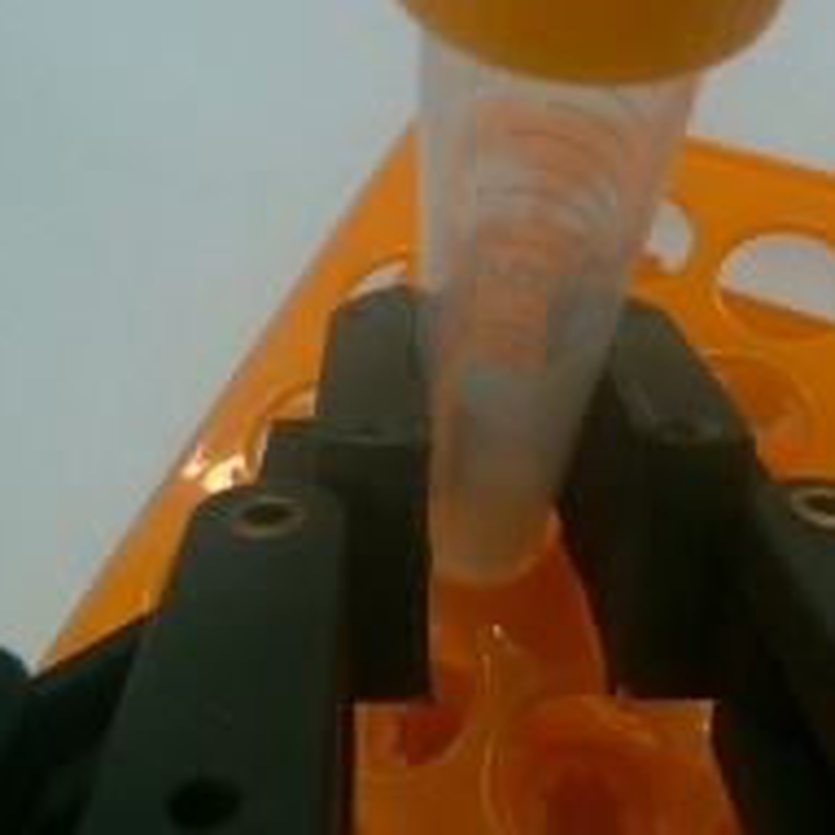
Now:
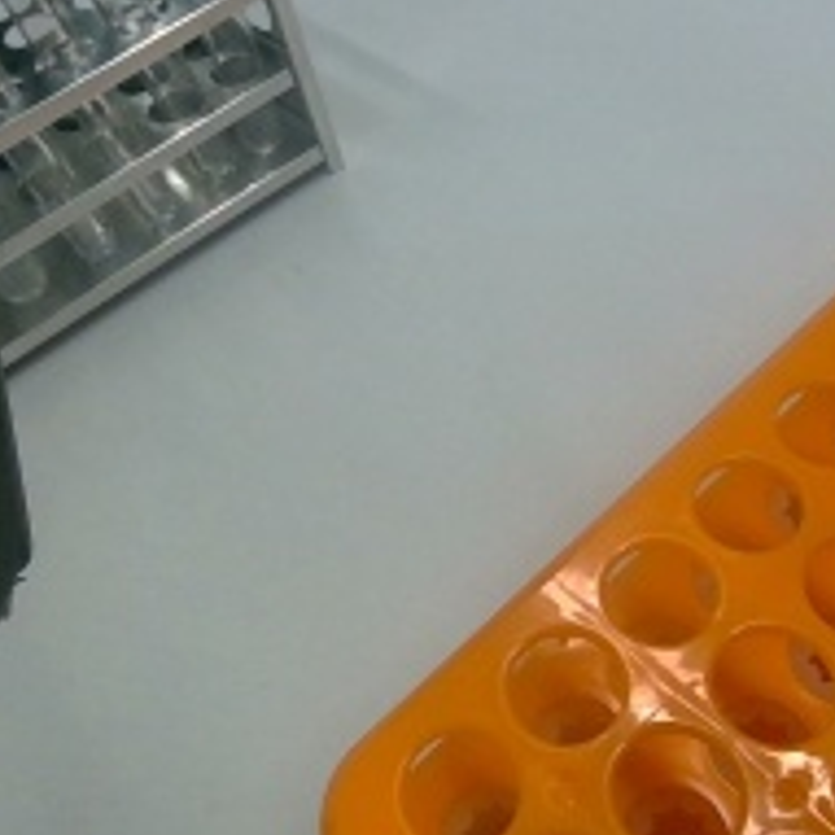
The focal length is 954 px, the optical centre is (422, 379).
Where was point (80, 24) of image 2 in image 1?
out of view
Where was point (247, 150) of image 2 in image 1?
out of view
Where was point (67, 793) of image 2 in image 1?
out of view
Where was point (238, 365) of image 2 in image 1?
out of view
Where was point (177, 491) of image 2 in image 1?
out of view
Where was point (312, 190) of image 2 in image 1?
out of view
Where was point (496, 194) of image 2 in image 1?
out of view
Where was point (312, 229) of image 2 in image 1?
out of view
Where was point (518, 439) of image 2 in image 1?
out of view
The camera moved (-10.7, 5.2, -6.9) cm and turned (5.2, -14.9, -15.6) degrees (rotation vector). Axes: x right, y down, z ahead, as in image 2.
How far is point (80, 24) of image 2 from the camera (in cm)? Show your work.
In image 1: out of view, so can't triangulate
Depth ≈ 27.5 cm
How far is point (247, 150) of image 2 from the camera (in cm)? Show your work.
In image 1: out of view, so can't triangulate
Depth ≈ 31.4 cm
